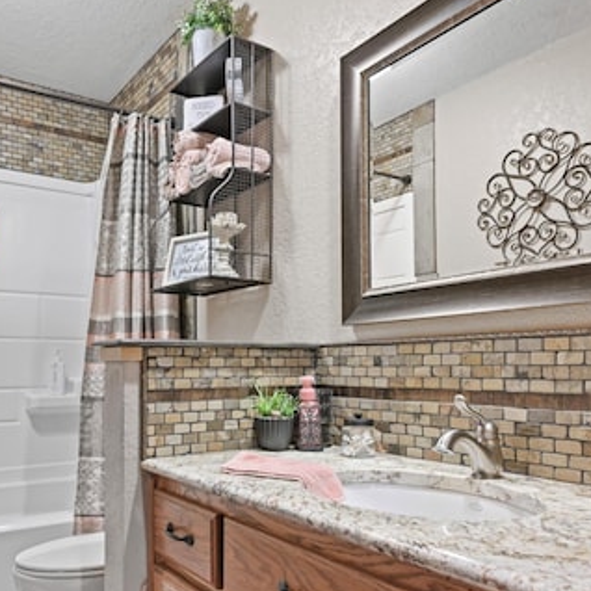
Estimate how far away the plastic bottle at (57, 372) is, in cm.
326.0
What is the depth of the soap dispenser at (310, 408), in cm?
161.7
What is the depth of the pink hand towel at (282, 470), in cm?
120.1
